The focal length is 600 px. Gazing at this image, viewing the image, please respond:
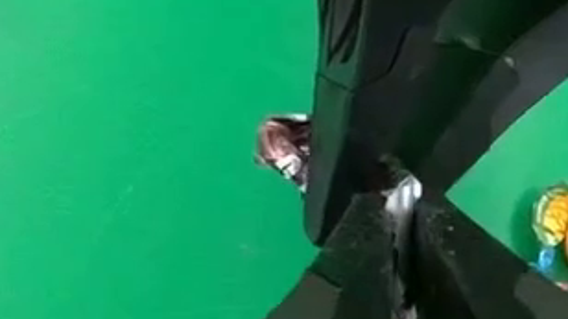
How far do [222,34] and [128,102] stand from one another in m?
0.060

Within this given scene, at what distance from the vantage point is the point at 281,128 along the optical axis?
16.3cm

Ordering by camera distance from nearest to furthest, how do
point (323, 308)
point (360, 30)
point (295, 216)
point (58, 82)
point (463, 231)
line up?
point (323, 308) → point (463, 231) → point (360, 30) → point (295, 216) → point (58, 82)

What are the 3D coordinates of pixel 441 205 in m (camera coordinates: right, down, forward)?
(0.026, 0.008, 0.097)

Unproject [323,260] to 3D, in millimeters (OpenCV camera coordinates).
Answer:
(5, 13, 78)

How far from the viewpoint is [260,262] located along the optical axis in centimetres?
28.9

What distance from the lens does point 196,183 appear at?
300 millimetres

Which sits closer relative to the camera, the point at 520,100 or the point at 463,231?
the point at 463,231

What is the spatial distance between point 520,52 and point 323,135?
1.69 inches

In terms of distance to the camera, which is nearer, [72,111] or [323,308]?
[323,308]

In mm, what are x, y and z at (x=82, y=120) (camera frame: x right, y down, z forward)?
(-101, -20, 313)

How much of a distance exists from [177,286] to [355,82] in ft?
0.660

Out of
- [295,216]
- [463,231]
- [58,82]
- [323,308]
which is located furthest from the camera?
[58,82]

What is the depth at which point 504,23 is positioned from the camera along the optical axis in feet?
0.383

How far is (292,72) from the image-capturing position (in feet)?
1.021

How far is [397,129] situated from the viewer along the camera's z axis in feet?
0.387

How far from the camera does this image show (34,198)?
305mm

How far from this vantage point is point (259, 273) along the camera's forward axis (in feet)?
0.943

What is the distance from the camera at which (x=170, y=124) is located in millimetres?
309

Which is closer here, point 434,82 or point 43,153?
point 434,82

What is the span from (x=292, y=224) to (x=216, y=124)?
64mm

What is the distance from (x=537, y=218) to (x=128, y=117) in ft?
0.676

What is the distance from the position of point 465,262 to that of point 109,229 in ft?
0.811
